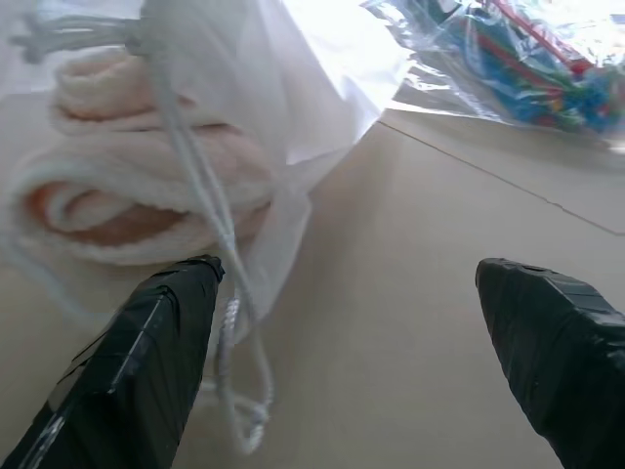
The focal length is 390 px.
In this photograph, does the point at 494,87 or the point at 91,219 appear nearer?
the point at 91,219

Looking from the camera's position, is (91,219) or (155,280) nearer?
(155,280)

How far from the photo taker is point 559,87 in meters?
0.283

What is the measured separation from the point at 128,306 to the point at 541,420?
77 millimetres

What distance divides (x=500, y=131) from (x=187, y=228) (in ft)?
0.792

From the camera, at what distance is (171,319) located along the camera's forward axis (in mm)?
69

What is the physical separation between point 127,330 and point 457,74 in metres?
0.310

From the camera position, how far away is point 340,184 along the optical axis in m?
0.222

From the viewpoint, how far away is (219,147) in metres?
0.147

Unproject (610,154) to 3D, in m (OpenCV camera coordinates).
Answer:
(0.226, -0.058, 0.285)

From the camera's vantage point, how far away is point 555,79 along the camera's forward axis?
0.926ft

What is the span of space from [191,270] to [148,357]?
30 millimetres

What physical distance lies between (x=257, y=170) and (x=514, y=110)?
0.234 m

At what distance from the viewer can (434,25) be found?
0.306 m

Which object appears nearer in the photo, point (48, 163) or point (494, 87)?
point (48, 163)

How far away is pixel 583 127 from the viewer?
0.971ft

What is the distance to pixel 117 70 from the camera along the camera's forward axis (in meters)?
0.122

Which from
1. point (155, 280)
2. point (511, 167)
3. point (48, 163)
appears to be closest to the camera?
point (155, 280)

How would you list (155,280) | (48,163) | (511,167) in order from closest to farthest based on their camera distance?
(155,280) < (48,163) < (511,167)

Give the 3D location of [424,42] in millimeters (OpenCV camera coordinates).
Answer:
(94, -150, 304)

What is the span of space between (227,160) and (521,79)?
0.838 feet

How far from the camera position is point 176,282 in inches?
3.05

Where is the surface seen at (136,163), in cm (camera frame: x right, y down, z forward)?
(-5.6, -2.3, 12.8)
